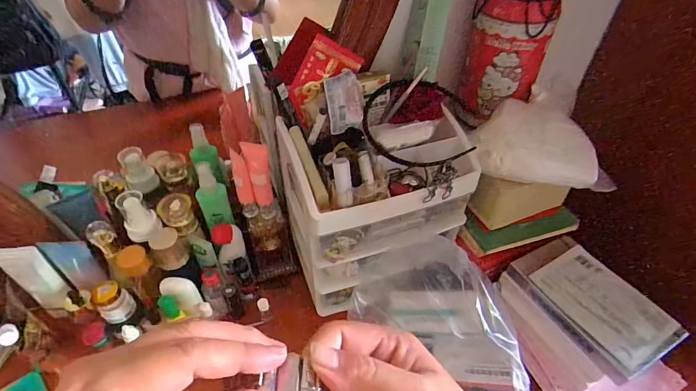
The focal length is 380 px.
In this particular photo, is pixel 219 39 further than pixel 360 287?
Yes

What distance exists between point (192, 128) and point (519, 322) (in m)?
0.585

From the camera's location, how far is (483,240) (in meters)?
0.593

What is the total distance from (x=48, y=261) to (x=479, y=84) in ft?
2.113

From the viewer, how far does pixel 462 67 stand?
53.4 cm

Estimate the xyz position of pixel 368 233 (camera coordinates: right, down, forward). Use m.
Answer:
(0.028, 0.051, 0.505)

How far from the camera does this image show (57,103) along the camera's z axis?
71.03 inches

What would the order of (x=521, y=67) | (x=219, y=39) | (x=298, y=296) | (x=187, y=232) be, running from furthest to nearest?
(x=219, y=39)
(x=298, y=296)
(x=187, y=232)
(x=521, y=67)

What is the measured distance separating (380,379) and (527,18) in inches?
18.45

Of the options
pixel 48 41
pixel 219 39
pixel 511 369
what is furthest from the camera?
pixel 48 41

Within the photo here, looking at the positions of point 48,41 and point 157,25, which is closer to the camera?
point 157,25

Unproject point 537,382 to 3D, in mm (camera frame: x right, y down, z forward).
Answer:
(264, 261, 528)

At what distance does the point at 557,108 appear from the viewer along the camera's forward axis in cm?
51.0

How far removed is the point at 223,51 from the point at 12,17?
1.271 metres

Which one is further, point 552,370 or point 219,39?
point 219,39

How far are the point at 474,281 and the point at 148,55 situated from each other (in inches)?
37.42

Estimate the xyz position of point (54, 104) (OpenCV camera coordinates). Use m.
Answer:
(-1.392, -0.433, 1.797)

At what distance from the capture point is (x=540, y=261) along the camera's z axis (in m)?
0.574

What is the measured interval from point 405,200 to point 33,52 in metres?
1.905

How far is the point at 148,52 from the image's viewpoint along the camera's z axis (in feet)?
3.136

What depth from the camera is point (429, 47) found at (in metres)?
0.514

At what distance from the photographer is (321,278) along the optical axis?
53.1cm

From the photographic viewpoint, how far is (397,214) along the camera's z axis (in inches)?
19.26
